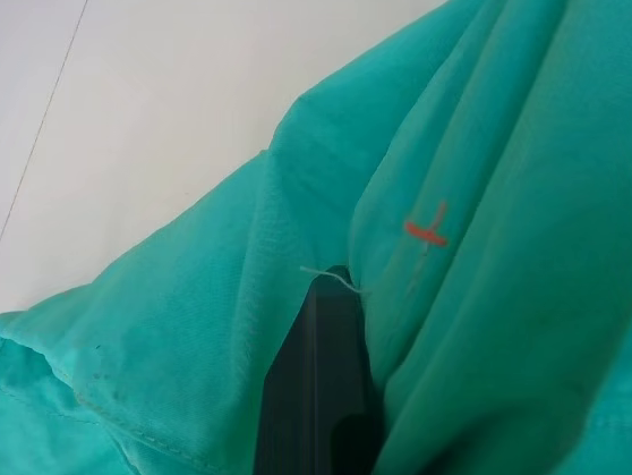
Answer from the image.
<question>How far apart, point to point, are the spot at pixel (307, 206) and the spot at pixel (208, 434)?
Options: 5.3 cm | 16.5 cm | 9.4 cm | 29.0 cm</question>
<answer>5.3 cm</answer>
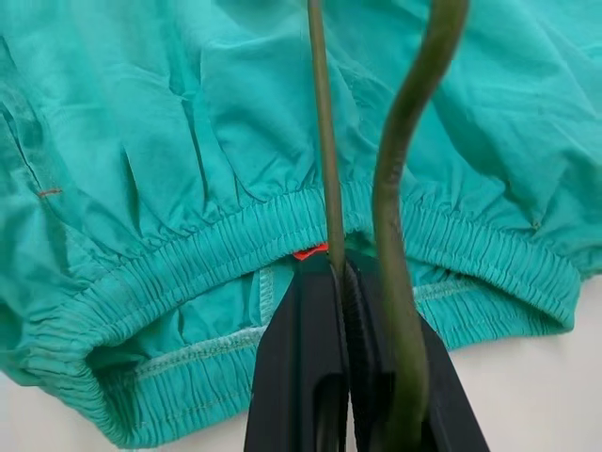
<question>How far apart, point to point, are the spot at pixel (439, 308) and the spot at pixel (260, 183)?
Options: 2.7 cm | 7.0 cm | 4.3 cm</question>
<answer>7.0 cm</answer>
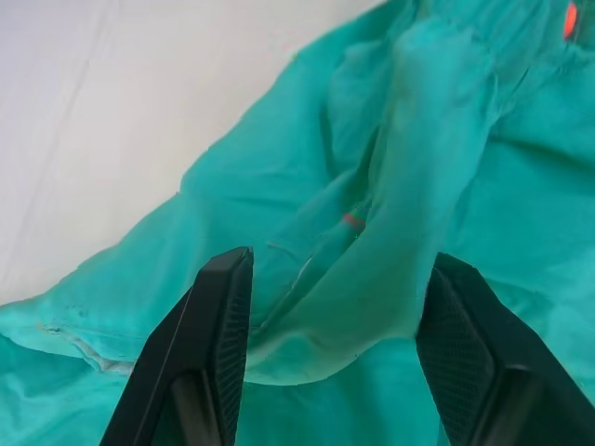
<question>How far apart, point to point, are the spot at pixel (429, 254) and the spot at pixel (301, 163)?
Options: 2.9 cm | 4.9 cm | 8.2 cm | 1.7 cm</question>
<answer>8.2 cm</answer>
